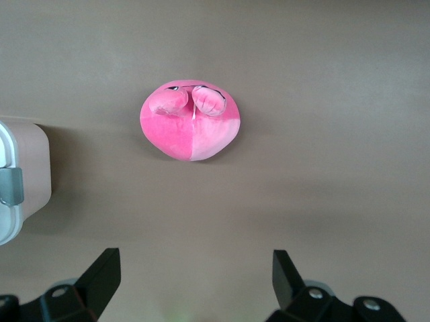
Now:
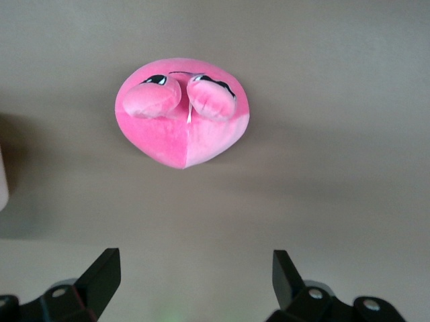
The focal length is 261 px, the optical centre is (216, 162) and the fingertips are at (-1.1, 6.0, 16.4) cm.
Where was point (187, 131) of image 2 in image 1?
[193, 125]
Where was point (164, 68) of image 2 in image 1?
[176, 84]
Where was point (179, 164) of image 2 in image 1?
[187, 153]
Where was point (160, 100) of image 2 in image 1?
[174, 99]
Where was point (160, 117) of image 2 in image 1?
[174, 116]
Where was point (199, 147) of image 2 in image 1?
[201, 138]
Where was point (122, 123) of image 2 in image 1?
[146, 126]
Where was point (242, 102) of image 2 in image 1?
[233, 109]
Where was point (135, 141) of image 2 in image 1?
[154, 140]
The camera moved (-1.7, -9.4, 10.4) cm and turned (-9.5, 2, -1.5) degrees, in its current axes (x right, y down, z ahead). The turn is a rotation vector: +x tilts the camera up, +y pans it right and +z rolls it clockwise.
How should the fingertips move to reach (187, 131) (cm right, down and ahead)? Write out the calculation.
Match in image 1: (193, 125)
Lens distortion: small
Without the rotation = (193, 125) rotated by (9.5, -2, 1.5) degrees = (184, 78)
Disparity in y = 78 - 131 = -53 px
Pixels from centre = 78 - 162 = -84 px
Depth = (focal length · move down - pixels from centre · move ahead) / disparity = (261 · (-9.4) - (-84) · 10.4) / (-53) = (-2453.4 - (-873.6)) / (-53) = -1579.8 / (-53) = 29.8 cm
Right of the camera = (x - centre x) · depth / focal length = (187 - 216) · 29.8 / 261 = -3.3 cm
Down from the camera = (y - centre y) · depth / focal length = (131 - 162) · 29.8 / 261 = -3.5 cm
From the fingertips = (right, down, depth) - fingertips = (-3.3, -3.5, 29.8) - (-1.1, 6.0, 16.4) = (-2.2, -9.5, 13.4) cm
Between the fingers? no
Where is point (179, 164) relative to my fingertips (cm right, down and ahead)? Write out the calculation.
Match in image 1: (187, 153)
Lens distortion: small
Without the rotation = (187, 153) rotated by (9.5, -2, 1.5) degrees = (178, 108)
Disparity in y = 108 - 164 = -56 px
Pixels from centre = 108 - 162 = -54 px
Depth = (focal length · move down - pixels from centre · move ahead) / disparity = (261 · (-9.4) - (-54) · 10.4) / (-56) = (-2453.4 - (-561.6)) / (-56) = -1891.8 / (-56) = 33.8 cm
Right of the camera = (x - centre x) · depth / focal length = (179 - 216) · 33.8 / 261 = -4.8 cm
Down from the camera = (y - centre y) · depth / focal length = (164 - 162) · 33.8 / 261 = 0.3 cm
From the fingertips = (right, down, depth) - fingertips = (-4.8, 0.3, 33.8) - (-1.1, 6.0, 16.4) = (-3.7, -5.7, 17.4) cm
Between the fingers? no
